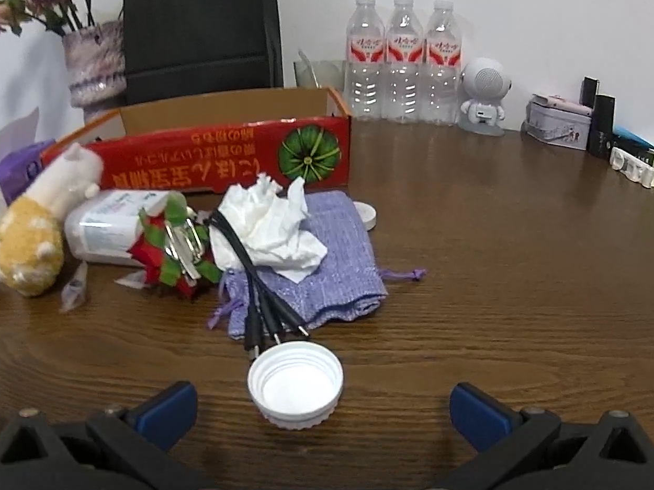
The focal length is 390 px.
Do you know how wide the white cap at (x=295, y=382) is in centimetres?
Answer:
4.1 cm
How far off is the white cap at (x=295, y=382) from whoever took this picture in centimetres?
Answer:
16.6 cm
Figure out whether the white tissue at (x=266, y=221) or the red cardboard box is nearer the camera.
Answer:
the white tissue
